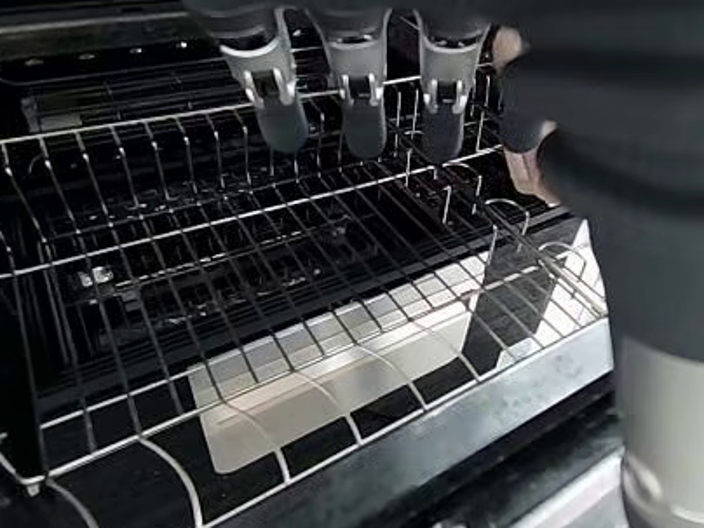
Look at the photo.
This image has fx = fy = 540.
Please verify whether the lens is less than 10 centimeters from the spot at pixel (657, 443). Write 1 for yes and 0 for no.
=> 1
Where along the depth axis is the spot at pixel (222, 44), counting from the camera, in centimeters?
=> Maybe 13.8 centimeters.
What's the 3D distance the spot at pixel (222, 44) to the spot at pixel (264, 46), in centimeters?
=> That's roughly 1.0 centimeters.
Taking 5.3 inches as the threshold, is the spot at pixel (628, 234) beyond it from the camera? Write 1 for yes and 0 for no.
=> 0
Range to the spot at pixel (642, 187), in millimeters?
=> Close to 59 millimeters.
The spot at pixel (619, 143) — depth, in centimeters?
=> I'd estimate 5.9 centimeters.
